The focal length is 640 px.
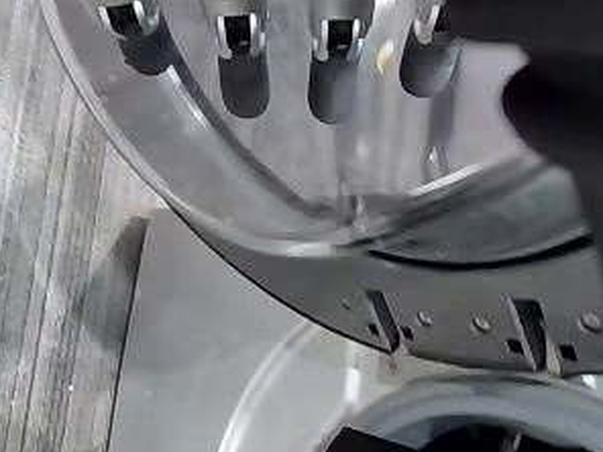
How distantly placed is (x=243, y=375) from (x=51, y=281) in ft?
0.857

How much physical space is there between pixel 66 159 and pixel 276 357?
33.8cm

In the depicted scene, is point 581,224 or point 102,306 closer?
point 581,224

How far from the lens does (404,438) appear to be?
0.412 metres

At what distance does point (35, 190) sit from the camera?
643 mm

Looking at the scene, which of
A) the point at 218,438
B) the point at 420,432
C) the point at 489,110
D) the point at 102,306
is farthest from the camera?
the point at 102,306

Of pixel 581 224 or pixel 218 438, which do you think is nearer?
pixel 581 224

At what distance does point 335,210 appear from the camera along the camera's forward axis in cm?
29.5

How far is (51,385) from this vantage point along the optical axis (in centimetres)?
65.6

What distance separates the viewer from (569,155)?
0.234 ft

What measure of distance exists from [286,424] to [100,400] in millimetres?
309

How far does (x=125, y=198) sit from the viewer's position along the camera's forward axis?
71.1 cm

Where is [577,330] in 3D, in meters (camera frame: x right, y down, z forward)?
(0.126, 0.048, 0.294)

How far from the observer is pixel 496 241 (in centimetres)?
29.8

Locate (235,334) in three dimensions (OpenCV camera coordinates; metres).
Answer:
(-0.055, 0.090, 0.530)

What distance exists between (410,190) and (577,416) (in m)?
0.154

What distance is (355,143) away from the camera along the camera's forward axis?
0.991ft

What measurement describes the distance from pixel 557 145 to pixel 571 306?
0.788ft

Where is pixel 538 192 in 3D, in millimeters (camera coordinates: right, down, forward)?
(101, -15, 272)

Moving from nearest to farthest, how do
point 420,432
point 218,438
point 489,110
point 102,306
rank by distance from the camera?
point 489,110
point 420,432
point 218,438
point 102,306

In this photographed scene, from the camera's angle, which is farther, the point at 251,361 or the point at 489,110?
the point at 251,361

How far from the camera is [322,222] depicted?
0.923 feet

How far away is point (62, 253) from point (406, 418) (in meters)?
0.415
